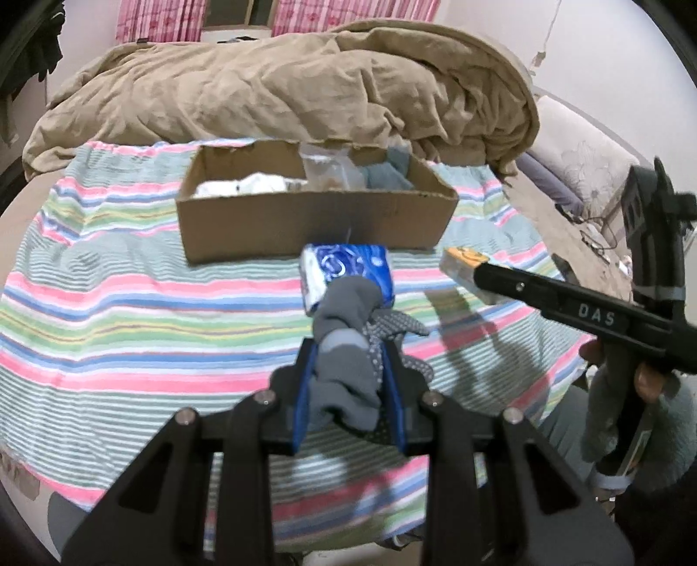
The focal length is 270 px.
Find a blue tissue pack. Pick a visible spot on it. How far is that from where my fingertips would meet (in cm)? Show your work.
Where the fingertips would meet: pixel (346, 351), depth ≈ 13.1 cm
Blue tissue pack: pixel (323, 262), depth ≈ 21.0 cm
Forward = object depth - fingertip depth = 21.0 - 13.1 = 7.9 cm
Right of the fingertips ≈ -1.8 cm
Down from the fingertips ≈ -5.0 cm
Straight-line distance = sqrt(forward^2 + right^2 + down^2) = sqrt(7.9^2 + (-1.8)^2 + (-5.0)^2) = 9.5 cm
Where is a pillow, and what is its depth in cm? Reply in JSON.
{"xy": [531, 167], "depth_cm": 98.8}
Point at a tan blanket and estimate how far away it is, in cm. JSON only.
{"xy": [434, 87], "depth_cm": 39.0}
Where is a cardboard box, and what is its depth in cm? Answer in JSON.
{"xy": [221, 228], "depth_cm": 18.6}
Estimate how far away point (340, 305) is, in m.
0.120
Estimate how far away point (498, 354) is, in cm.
22.7
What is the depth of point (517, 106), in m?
0.389
